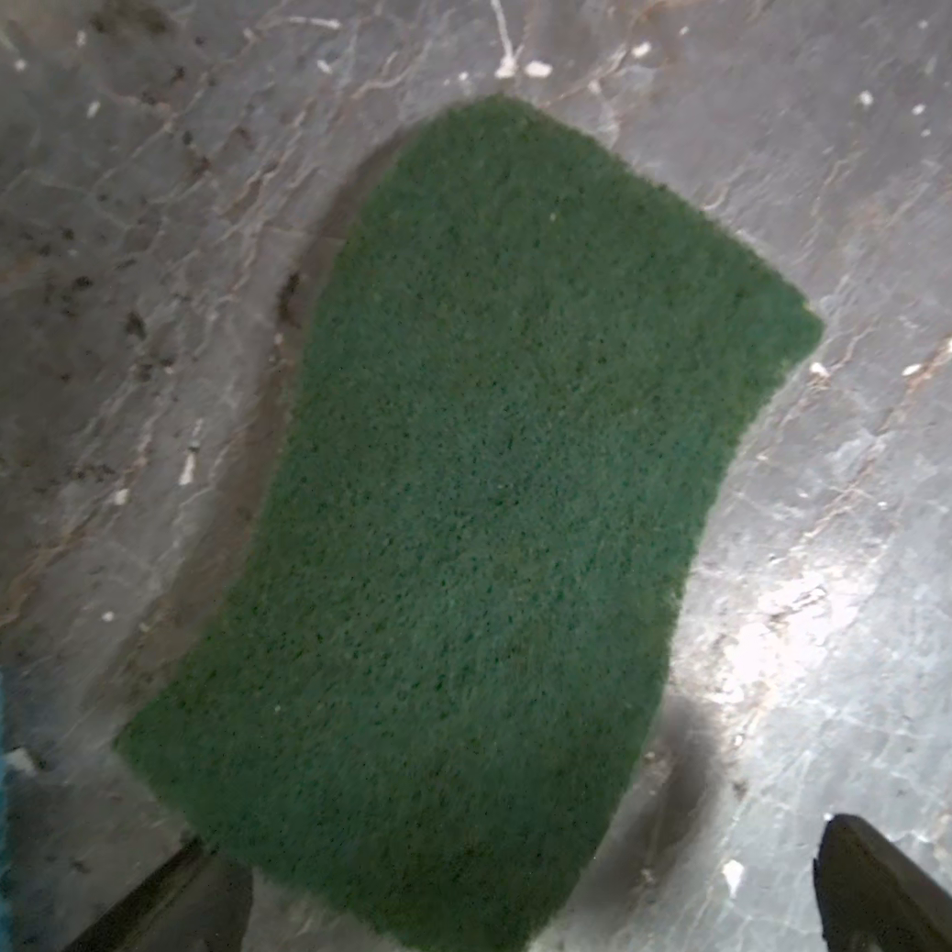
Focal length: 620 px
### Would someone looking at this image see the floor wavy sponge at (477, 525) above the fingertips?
Yes.

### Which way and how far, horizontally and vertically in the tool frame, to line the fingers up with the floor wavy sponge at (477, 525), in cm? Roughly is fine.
Left: 1 cm / up: 4 cm.

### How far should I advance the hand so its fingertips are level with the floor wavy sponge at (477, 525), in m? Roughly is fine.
0.04 m.

